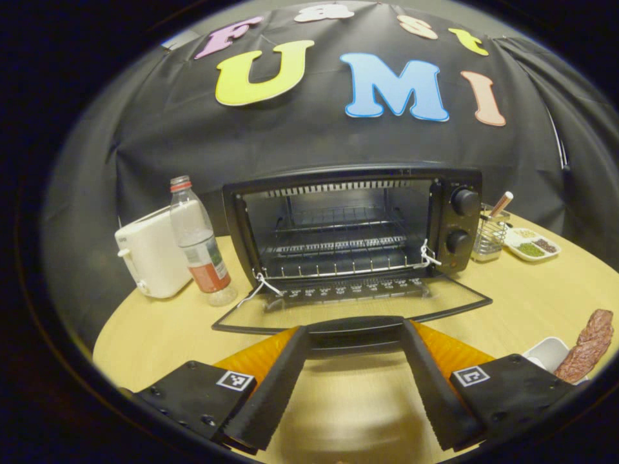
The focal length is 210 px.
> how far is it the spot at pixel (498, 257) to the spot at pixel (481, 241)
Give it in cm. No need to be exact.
roughly 6 centimetres
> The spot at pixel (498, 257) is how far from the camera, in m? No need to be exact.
roughly 0.29 metres
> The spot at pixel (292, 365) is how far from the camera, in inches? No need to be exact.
roughly 4 inches
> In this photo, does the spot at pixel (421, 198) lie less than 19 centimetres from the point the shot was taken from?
no
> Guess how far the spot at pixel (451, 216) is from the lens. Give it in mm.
roughly 229 millimetres
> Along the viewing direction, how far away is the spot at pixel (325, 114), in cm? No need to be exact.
roughly 51 centimetres
